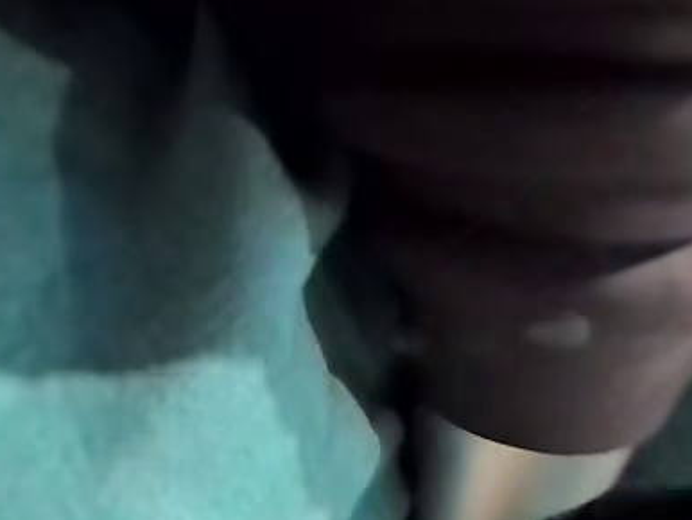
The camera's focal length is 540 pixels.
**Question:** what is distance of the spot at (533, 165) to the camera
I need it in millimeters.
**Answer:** 99 millimeters

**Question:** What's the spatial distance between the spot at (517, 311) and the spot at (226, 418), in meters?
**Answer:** 0.037 meters

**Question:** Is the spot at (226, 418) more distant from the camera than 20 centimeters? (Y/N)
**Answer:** N

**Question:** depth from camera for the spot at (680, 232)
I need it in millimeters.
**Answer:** 61 millimeters

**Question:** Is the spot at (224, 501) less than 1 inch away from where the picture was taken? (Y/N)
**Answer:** N

